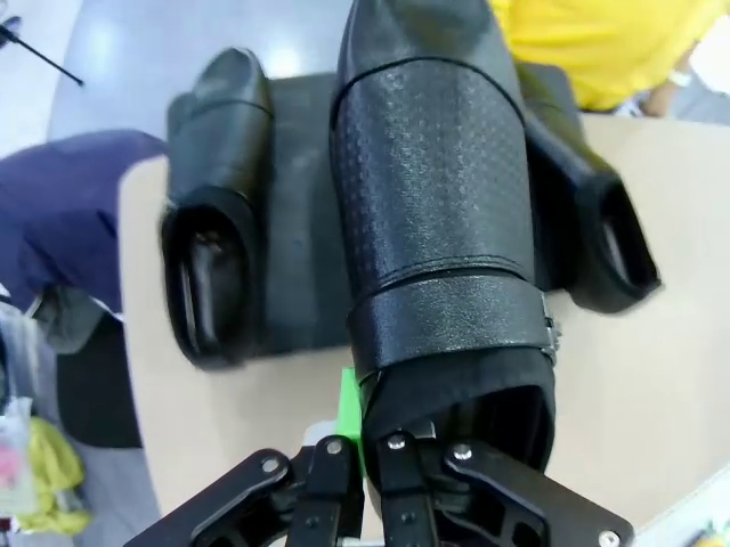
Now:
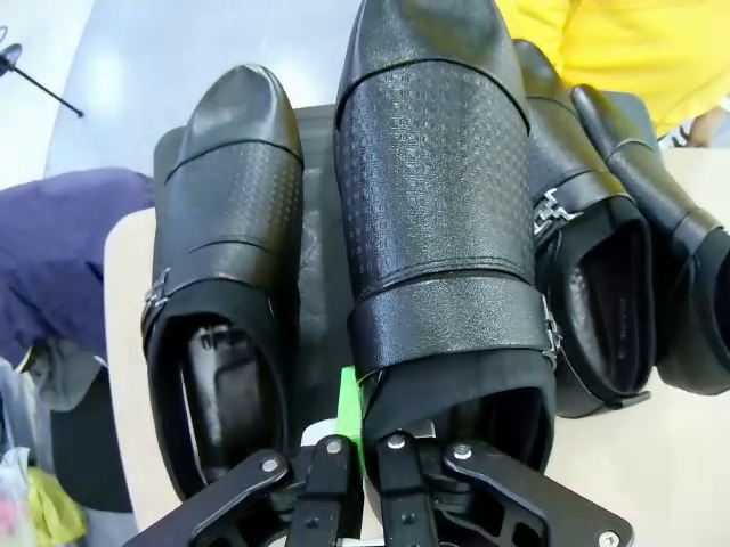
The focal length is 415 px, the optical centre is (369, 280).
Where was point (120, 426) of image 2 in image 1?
[130, 330]
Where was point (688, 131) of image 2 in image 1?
[646, 104]
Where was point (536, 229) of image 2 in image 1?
hidden
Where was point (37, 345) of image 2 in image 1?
[47, 291]
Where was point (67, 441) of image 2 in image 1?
[71, 382]
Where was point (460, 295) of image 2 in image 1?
moved
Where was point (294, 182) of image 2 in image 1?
[270, 131]
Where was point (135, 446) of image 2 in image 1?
[142, 345]
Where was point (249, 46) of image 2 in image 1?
[243, 17]
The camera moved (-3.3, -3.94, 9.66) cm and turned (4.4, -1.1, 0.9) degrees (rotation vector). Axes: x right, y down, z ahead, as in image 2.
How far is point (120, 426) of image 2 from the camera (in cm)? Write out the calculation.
Same point in image 1: (130, 330)
Lens distortion: too large to triangulate
Depth by eye ≈ 30.3 cm
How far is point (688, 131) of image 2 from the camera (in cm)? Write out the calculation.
Same point in image 1: (646, 104)
Lens distortion: too large to triangulate
Depth by eye ≈ 57.6 cm
